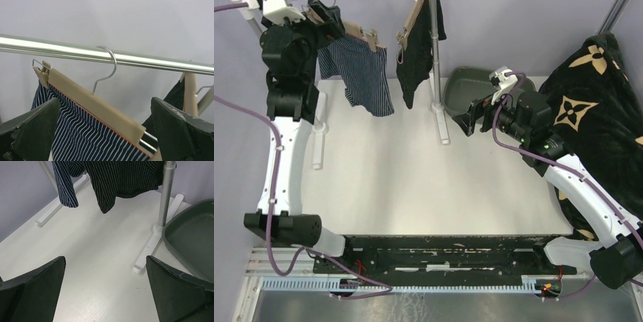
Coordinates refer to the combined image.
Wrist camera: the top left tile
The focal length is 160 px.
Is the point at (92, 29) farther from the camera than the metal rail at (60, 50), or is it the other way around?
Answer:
It's the point at (92, 29).
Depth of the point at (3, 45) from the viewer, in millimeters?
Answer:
Around 173 mm.
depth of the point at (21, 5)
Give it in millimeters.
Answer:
Around 396 mm.
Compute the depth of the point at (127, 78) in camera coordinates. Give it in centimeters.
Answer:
About 54.2 cm from the camera.
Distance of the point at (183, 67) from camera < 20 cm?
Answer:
no
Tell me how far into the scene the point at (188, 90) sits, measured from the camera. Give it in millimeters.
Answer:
I'd estimate 360 mm.
